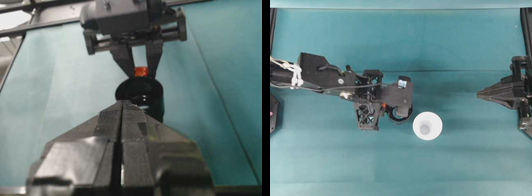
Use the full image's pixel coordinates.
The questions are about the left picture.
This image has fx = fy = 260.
[INFO] the spot at (x=204, y=64) vs the spot at (x=103, y=16) depth delta: 26.6 centimeters.
[INFO] distance camera to the spot at (x=222, y=169): 37.4 centimeters.
[INFO] camera range to the spot at (x=60, y=64): 62.8 centimeters.
[INFO] camera-to-spot at (x=138, y=26) distance: 29.4 centimeters.
[INFO] est. distance the spot at (x=204, y=64) to the spot at (x=103, y=16): 32.3 centimeters.
[INFO] direct distance the spot at (x=60, y=64)–the spot at (x=222, y=169): 45.0 centimeters.
[INFO] depth of the spot at (x=4, y=135): 48.3 centimeters.
[INFO] 3D dist the spot at (x=4, y=135) to the spot at (x=235, y=116): 42.5 centimeters.
